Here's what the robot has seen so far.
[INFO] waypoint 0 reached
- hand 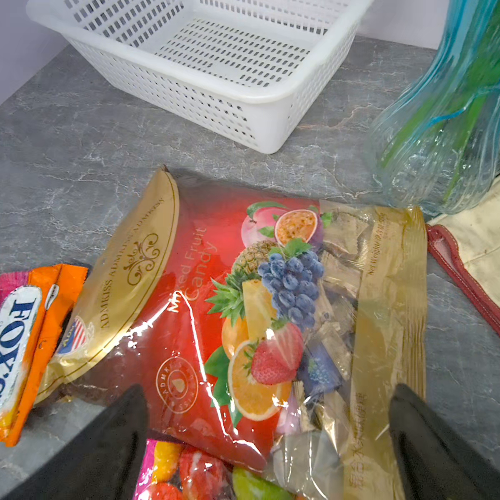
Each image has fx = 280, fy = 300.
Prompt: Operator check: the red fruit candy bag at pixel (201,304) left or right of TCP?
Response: Left

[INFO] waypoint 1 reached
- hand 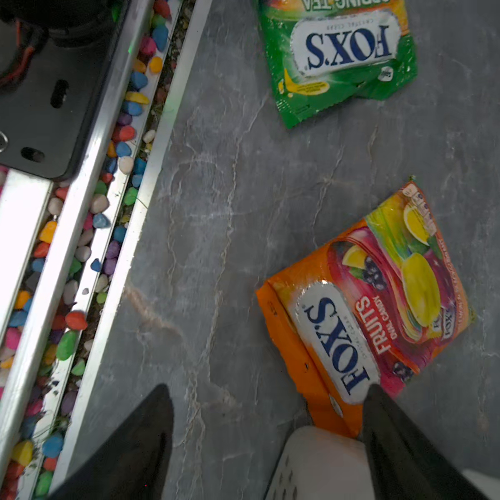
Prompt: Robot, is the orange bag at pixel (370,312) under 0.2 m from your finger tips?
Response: Yes

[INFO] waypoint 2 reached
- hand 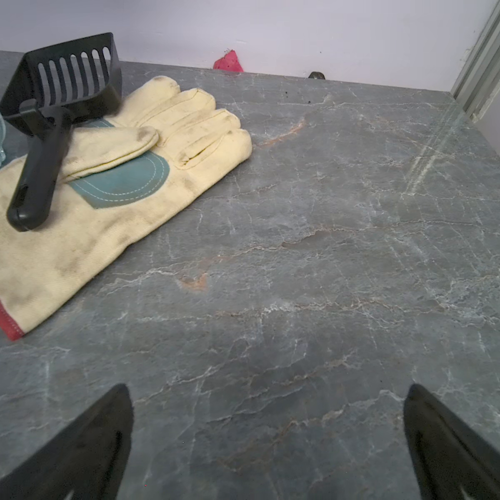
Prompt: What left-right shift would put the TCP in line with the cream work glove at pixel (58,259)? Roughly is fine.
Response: Left 0.13 m

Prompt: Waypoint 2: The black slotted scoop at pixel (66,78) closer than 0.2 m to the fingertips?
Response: No

